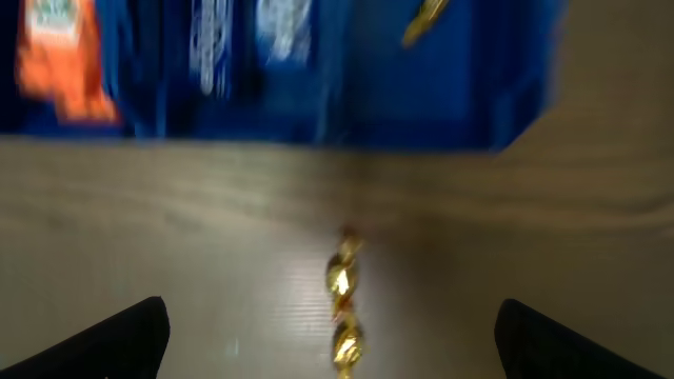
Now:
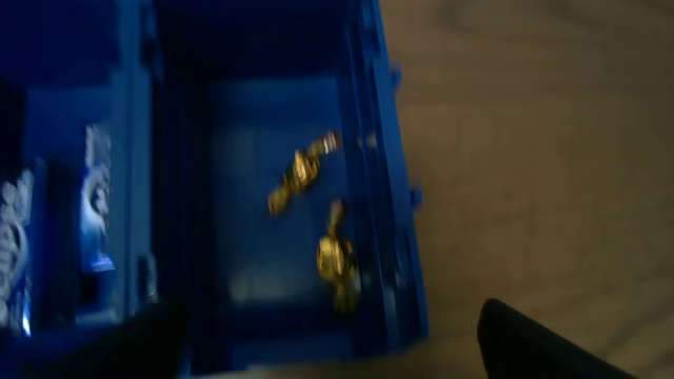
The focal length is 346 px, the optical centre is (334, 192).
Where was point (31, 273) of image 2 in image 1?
[230, 50]
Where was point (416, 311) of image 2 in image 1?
[537, 96]
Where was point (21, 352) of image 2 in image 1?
[220, 113]
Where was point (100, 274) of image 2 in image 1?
[269, 73]
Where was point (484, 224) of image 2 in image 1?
[582, 79]
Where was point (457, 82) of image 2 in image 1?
out of view
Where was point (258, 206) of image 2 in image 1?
[387, 34]
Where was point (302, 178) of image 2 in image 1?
[431, 11]
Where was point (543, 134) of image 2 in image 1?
out of view
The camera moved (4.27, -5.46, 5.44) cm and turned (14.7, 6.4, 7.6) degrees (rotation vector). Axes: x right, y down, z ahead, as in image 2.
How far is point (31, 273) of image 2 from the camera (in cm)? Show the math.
Match in image 1: (230, 50)
Lens distortion: small
Without the rotation = (230, 50) rotated by (-14.7, -6.4, -7.6) degrees = (182, 159)
Shift in x = 182 - 31 = 151 px
Pixels from centre = 182 - 334 = -152 px
Depth = (focal length * move right - pixels from centre * move ahead) / shift = (346 * 4.27 - (-152) * 5.44) / 151 = (1477.42 - (-826.88)) / 151 = 2304.3 / 151 = 15.3 cm
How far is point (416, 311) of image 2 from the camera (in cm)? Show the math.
Match in image 1: (537, 96)
Lens distortion: small
Without the rotation = (537, 96) rotated by (-14.7, -6.4, -7.6) degrees = (473, 169)
Shift in y = 169 - 311 = -142 px
Pixels from centre = 169 - 192 = -23 px
Depth = (focal length * move down - pixels from centre * move ahead) / shift = (346 * (-5.46) - (-23) * 5.44) / (-142) = (-1889.16 - (-125.12)) / (-142) = -1764.04 / (-142) = 12.4 cm
